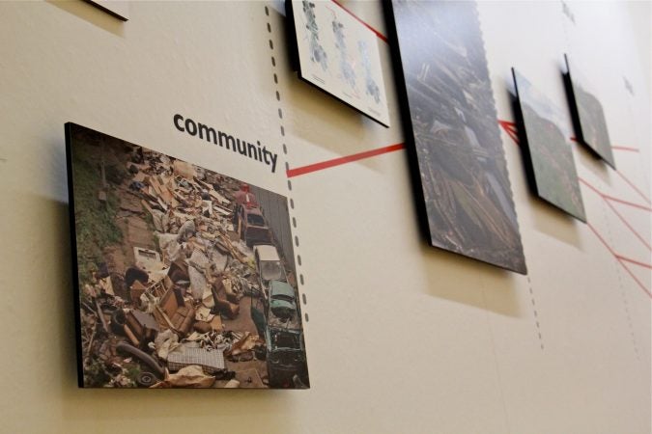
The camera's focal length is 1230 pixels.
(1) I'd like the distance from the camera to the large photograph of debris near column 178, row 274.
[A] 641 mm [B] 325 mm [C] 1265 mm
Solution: C
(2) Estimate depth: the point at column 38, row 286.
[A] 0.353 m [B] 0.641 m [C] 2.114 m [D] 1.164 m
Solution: D
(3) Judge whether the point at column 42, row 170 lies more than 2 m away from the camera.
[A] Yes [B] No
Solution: B
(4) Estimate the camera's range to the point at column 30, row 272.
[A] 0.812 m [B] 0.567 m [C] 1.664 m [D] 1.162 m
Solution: D
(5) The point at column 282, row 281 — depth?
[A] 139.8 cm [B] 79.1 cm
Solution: A
